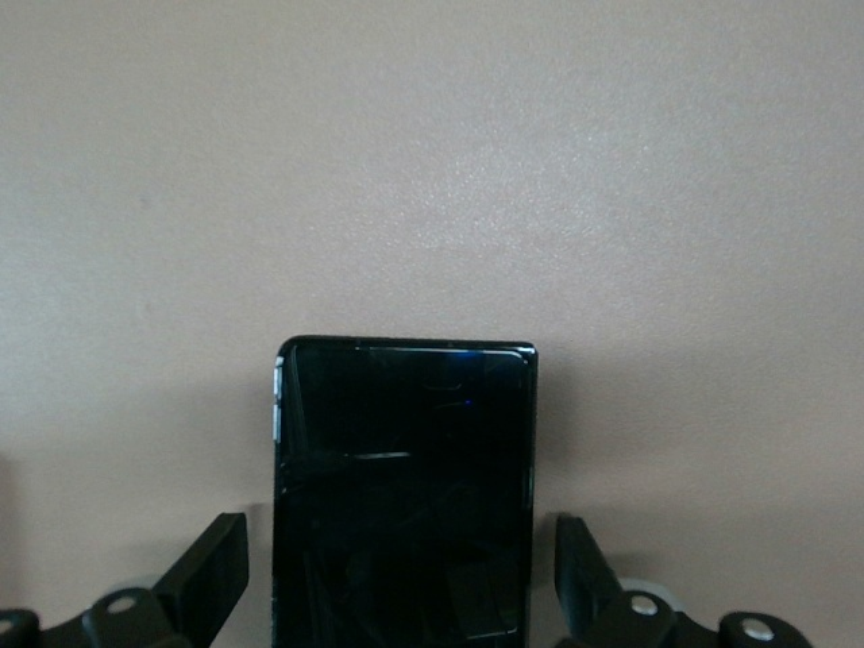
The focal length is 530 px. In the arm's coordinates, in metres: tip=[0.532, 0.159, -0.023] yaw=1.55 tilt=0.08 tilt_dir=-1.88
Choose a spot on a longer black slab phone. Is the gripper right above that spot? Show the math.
Longer black slab phone: at (402, 466)
Spot straight below the gripper: (403, 527)
Gap right in the image ≈ 0.004 m
Gap up in the image ≈ 0.027 m
Image right, in the arm's axes = (cos(yaw), sin(yaw)) = (cos(1.55), sin(1.55)) = (0.021, 1.000)
Image up, in the arm's axes = (-sin(yaw), cos(yaw)) = (-1.000, 0.021)
Move = gap right × image right + gap up × image up = 0.004 × (0.021, 1.000) + 0.027 × (-1.000, 0.021) = (-0.027, 0.005) m
Target = tip + move = (0.532, 0.159) + (-0.027, 0.005) = (0.505, 0.164) m
Length of the move = √((-0.027)² + 0.005²) = 0.027 m
Lined up (within 0.02 m)? 0.027 ≥ 0.02, so no
